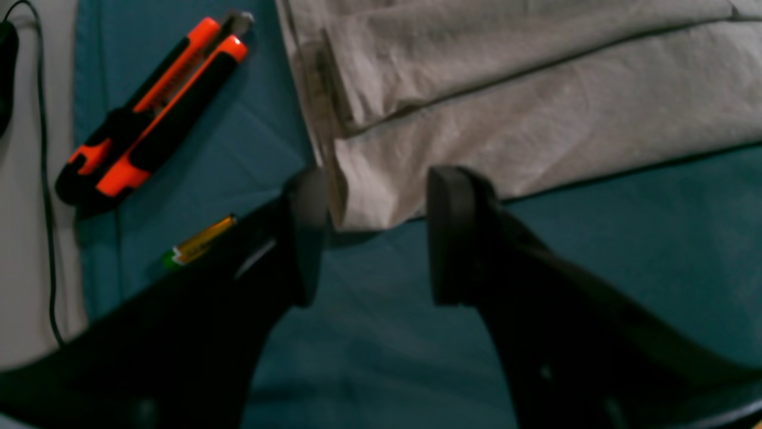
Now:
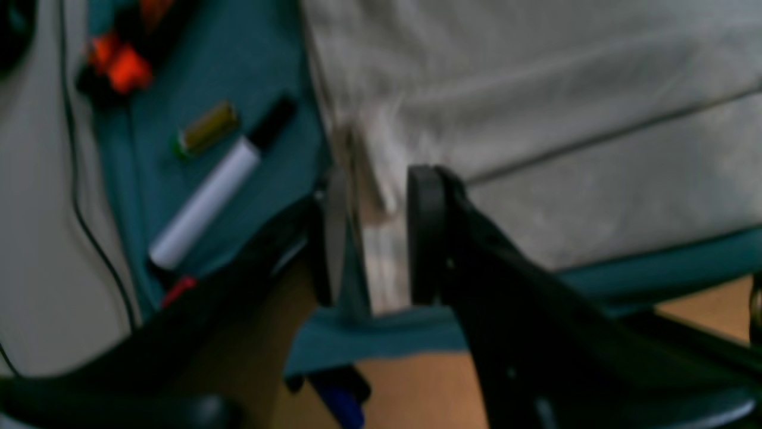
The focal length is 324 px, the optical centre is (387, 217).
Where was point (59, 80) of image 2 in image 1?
[41, 172]
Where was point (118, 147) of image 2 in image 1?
[103, 251]
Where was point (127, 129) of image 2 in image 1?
[113, 232]
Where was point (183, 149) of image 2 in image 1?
[177, 264]
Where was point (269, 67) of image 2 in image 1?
[275, 175]
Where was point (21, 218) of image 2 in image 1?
out of view
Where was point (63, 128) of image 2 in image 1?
[41, 225]
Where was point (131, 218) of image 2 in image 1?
hidden
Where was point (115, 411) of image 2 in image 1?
on the gripper
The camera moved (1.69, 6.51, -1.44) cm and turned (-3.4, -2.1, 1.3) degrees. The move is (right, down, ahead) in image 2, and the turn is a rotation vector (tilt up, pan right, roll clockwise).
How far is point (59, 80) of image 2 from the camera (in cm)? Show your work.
Same point in image 1: (41, 172)
Lens distortion: too large to triangulate
Estimated depth ~ 24.0 cm
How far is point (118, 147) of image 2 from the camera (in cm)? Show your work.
Same point in image 1: (103, 251)
Lens distortion: small
Corrected for the turn = (103, 251) rotated by (3.4, 2.1, -1.3) degrees = (125, 237)
Shift in y = 237 - 147 = 90 px
Pixels from centre = 237 - 217 = 20 px
Depth = (focal length * move down - pixels from centre * move ahead) / shift = (324 * 6.51 - 20 * (-1.44)) / 90 = (2109.24 - (-28.8)) / 90 = 2138.04 / 90 = 23.8 cm
